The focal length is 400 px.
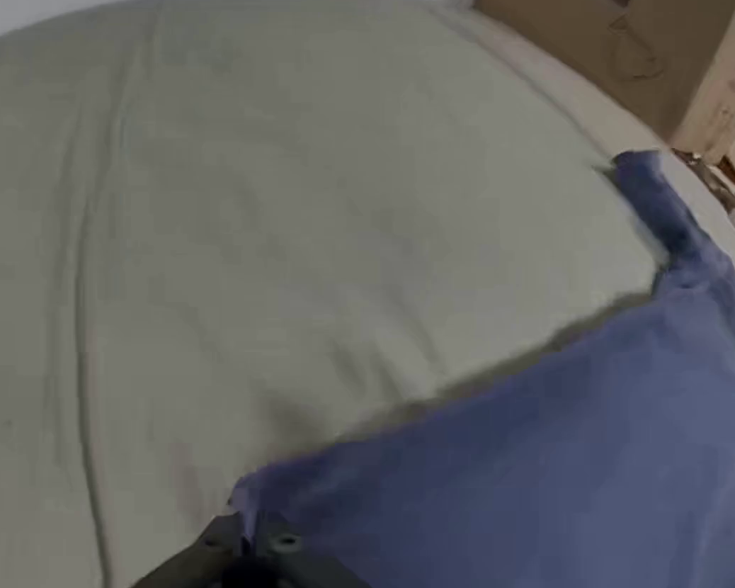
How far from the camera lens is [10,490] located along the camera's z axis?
9.4 cm

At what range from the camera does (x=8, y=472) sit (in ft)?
0.319

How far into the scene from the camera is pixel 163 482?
4.60 inches

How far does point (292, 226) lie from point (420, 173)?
0.346ft

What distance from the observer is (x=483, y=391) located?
0.576 feet

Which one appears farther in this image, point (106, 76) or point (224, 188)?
point (106, 76)

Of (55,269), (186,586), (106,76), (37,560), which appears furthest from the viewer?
(106,76)

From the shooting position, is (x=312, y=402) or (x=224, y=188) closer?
(x=312, y=402)

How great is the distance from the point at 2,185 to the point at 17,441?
188mm

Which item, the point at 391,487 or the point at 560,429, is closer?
the point at 391,487

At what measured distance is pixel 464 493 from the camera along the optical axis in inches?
5.96

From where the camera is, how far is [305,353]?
0.535ft

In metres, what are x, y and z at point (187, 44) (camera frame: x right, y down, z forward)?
(-0.171, -0.282, 0.361)

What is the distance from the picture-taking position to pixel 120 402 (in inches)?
5.08

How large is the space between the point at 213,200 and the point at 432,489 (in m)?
0.179

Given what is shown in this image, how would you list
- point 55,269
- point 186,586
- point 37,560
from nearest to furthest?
point 186,586, point 37,560, point 55,269

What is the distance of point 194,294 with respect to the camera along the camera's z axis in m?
0.167

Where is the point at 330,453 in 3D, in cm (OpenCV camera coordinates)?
(-1.2, 5.9, 14.2)

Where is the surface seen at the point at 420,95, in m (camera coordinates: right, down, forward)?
(0.058, -0.183, 0.355)

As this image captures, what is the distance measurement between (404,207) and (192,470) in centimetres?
18.2

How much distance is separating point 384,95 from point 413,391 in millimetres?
273

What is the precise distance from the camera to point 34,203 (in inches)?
7.07

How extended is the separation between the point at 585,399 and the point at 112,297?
0.768 ft
